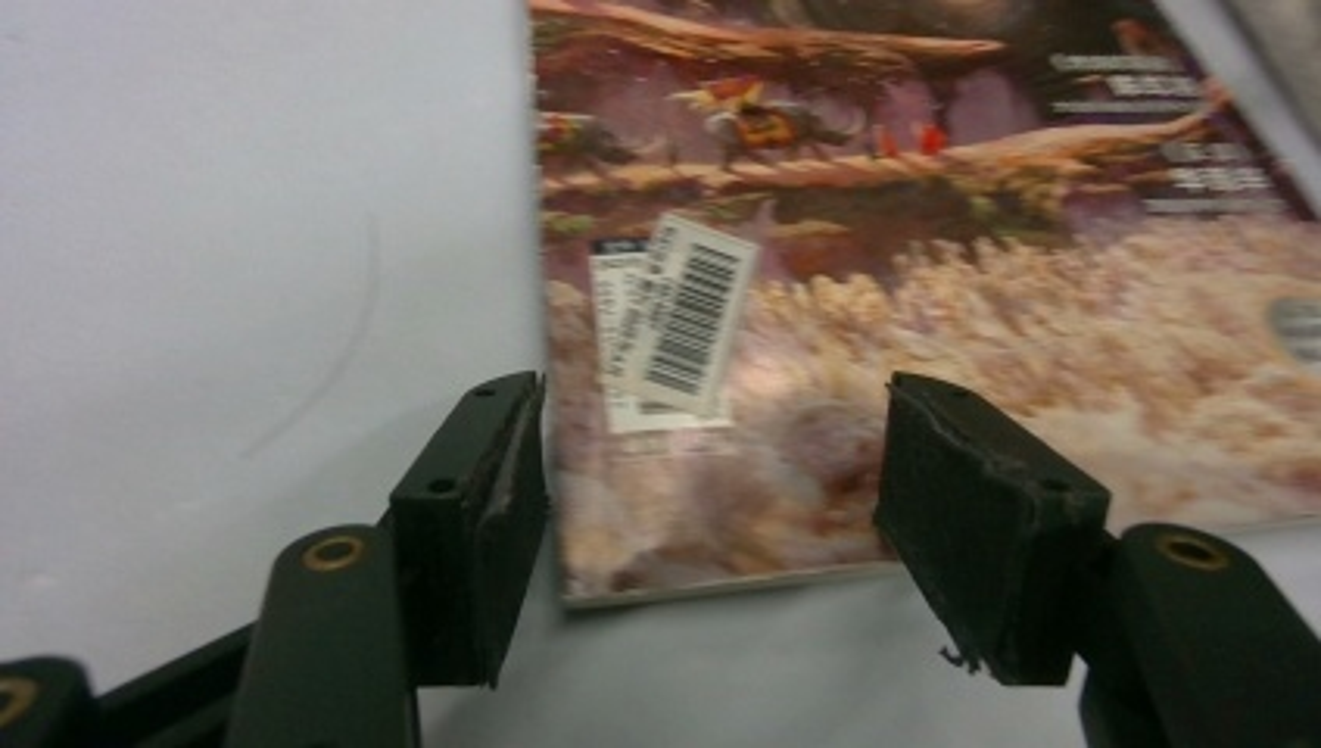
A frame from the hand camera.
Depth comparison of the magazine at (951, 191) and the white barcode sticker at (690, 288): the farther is the magazine.
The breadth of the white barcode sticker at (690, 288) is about 2 centimetres.
